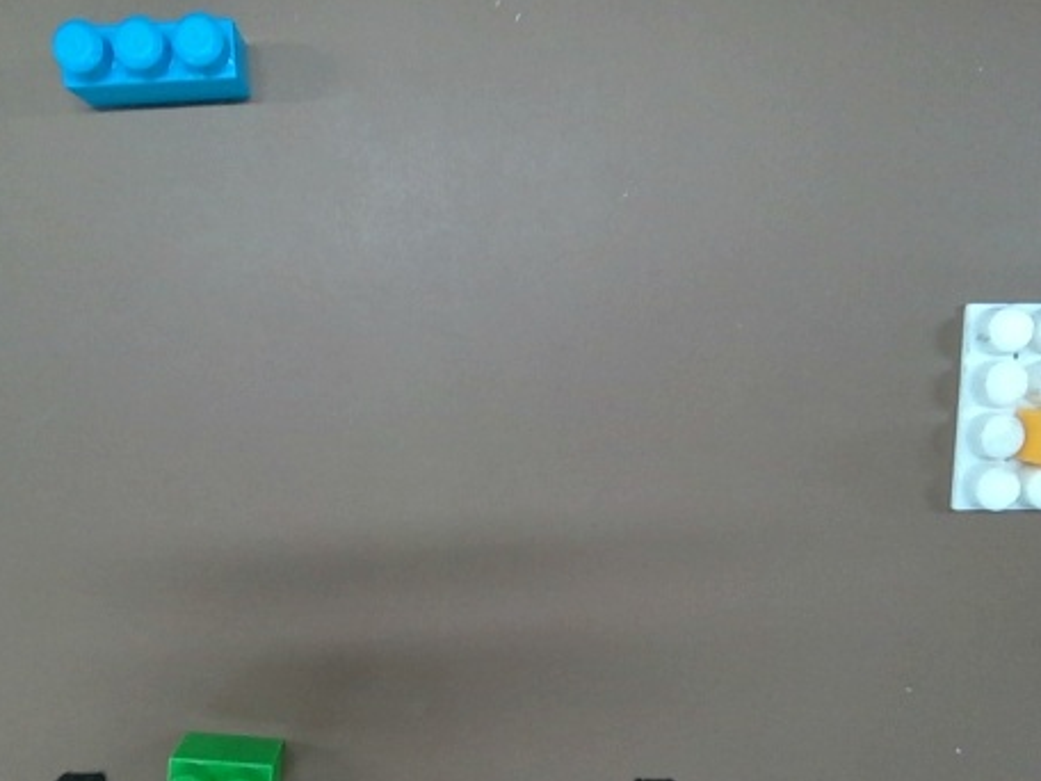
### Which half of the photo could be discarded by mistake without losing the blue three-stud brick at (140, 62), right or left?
right

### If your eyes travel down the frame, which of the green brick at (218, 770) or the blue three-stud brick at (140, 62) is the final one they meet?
the green brick

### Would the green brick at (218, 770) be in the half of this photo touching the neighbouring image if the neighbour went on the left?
yes

